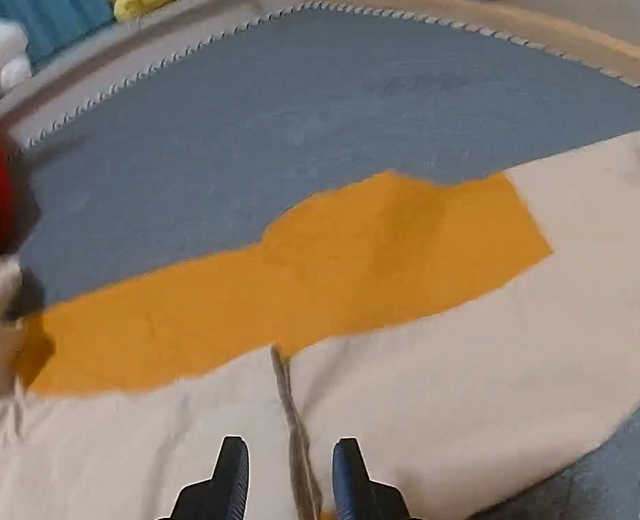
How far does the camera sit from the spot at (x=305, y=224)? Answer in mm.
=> The distance from the camera to the spot at (x=305, y=224) is 298 millimeters.
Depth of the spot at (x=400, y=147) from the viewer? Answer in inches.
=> The spot at (x=400, y=147) has a depth from the camera of 16.2 inches.
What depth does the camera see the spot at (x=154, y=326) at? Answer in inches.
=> The distance between the lens and the spot at (x=154, y=326) is 11.7 inches.
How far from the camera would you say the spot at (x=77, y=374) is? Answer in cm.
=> From where the picture was taken, the spot at (x=77, y=374) is about 28.1 centimeters away.
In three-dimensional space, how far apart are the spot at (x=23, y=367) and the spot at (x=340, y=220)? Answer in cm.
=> The spot at (x=23, y=367) and the spot at (x=340, y=220) sit about 27.6 centimeters from each other.
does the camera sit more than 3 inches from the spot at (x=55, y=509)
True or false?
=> true
